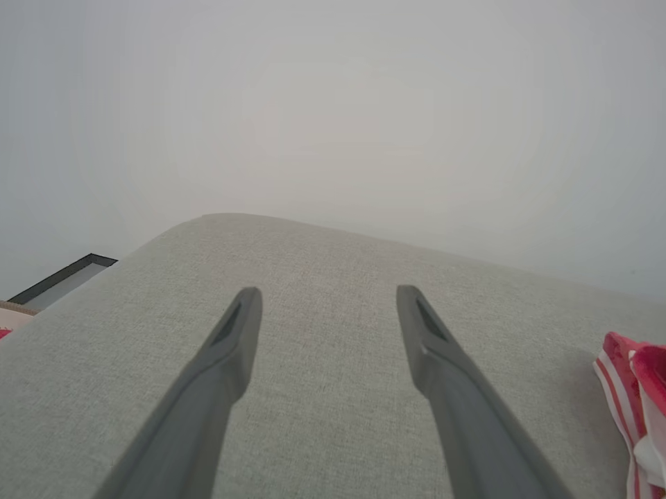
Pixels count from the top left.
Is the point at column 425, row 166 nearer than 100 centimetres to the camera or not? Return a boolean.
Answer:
True
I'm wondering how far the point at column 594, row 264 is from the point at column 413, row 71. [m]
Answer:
0.506 metres.
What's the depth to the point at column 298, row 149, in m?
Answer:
0.687 metres.
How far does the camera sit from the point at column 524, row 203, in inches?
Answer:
24.8 inches.
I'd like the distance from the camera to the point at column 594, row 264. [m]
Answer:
0.650 metres.
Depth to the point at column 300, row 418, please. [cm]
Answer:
22.4 centimetres.
